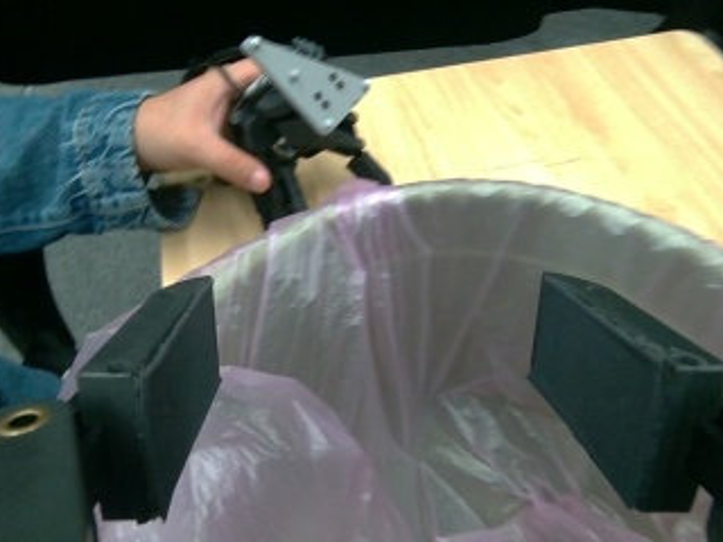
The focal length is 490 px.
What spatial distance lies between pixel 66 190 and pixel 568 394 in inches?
14.51

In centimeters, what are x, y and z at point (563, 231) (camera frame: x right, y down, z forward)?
(7.1, -1.4, 17.6)

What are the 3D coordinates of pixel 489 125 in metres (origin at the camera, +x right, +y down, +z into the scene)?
(0.123, -0.141, 0.480)

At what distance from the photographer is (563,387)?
0.309 feet

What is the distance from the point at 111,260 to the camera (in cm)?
117.9

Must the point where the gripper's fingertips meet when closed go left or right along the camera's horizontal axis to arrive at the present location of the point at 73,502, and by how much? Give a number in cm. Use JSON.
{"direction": "left", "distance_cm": 3.2}

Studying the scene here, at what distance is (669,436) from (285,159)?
323 mm

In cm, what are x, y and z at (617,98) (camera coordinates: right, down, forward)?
(25.8, -17.4, 50.7)

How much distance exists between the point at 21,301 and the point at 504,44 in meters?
1.396

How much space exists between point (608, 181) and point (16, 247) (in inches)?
19.43

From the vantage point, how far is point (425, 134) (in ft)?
1.550

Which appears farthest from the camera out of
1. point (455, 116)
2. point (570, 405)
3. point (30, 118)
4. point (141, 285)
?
point (141, 285)

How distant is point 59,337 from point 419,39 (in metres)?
1.190

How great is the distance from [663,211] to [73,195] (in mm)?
473

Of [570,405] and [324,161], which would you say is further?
[324,161]

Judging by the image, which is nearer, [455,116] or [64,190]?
[64,190]

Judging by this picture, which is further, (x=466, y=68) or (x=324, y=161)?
(x=466, y=68)

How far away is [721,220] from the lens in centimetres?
42.3

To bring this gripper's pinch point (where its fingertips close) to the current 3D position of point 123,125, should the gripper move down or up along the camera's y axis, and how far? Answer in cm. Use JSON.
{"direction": "up", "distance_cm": 11.0}

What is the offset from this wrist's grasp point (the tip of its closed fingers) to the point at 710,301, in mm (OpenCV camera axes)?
(112, 4, 55)

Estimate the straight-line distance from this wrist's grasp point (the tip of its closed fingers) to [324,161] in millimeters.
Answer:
359

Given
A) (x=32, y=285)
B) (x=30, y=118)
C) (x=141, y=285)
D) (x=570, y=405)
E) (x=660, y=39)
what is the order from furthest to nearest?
(x=141, y=285)
(x=660, y=39)
(x=32, y=285)
(x=30, y=118)
(x=570, y=405)

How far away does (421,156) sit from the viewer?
0.456 m

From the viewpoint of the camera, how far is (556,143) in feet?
1.537

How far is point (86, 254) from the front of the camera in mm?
1188

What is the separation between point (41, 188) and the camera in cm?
34.4

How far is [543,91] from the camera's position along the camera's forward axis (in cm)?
50.9
